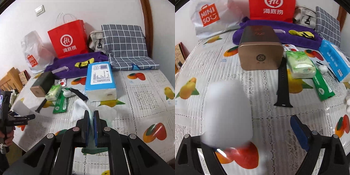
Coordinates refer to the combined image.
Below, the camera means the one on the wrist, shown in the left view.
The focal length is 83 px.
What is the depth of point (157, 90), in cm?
24.0
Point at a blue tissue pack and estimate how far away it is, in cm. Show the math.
Pixel: (100, 83)
Endpoints: (85, 83), (114, 80)
Size in pixels = sqrt((114 - 85)^2 + (83 - 80)^2) = 29 px
Physical size: about 8.7 cm
Depth = focal length * physical size / size in pixels = 83 * 8.7 / 29 = 24.9 cm
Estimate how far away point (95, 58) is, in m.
0.480
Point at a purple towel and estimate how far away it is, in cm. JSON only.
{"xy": [73, 59], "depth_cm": 52.1}
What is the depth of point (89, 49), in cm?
51.4
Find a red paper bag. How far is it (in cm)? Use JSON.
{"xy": [68, 39], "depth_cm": 43.9}
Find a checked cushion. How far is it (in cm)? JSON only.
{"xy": [124, 45], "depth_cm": 39.5}
